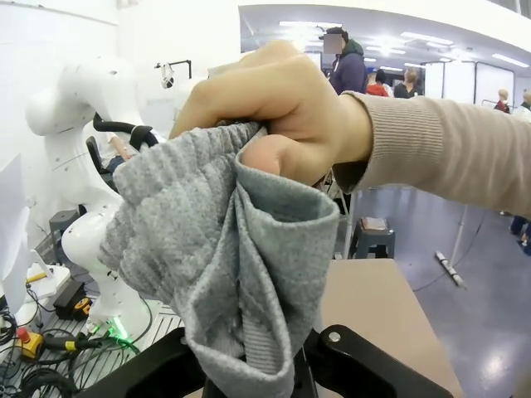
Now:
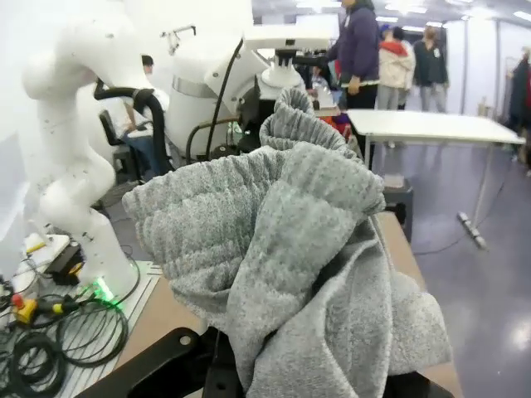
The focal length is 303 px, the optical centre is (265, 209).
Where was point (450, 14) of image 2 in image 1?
[429, 56]
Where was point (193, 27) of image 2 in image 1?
[189, 62]
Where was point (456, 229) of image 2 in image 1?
[435, 268]
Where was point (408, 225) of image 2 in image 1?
hidden
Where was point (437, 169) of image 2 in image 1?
[414, 210]
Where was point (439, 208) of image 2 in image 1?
[417, 248]
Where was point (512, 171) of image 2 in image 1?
[488, 213]
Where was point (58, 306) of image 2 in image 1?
[71, 343]
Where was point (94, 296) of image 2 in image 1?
[108, 334]
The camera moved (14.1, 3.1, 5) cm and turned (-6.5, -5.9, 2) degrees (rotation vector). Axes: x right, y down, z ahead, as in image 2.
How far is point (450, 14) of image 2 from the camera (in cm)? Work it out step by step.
In image 1: (429, 56)
Lens distortion: too large to triangulate
Estimated depth ≈ 412.7 cm
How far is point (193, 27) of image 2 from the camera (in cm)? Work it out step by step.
In image 1: (189, 62)
Lens distortion: too large to triangulate
Estimated depth ≈ 207.8 cm
